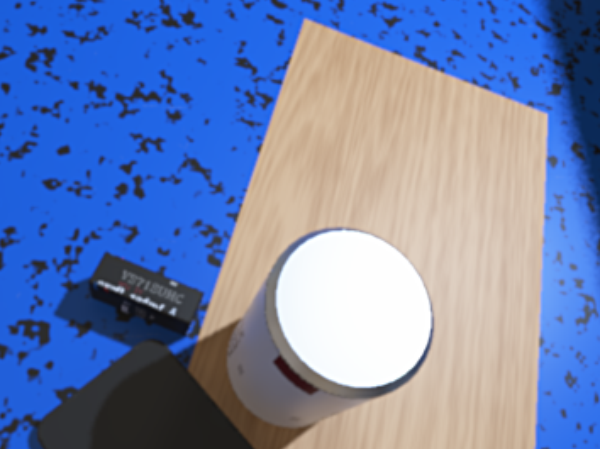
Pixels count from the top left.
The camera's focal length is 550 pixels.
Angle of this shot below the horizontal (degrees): 59
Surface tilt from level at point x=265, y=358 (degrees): 90
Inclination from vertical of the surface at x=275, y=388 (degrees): 0
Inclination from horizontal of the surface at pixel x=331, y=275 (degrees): 0
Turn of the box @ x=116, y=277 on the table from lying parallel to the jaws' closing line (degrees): 20
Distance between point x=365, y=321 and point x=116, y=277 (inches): 5.5
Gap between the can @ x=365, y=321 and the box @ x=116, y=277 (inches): 0.9
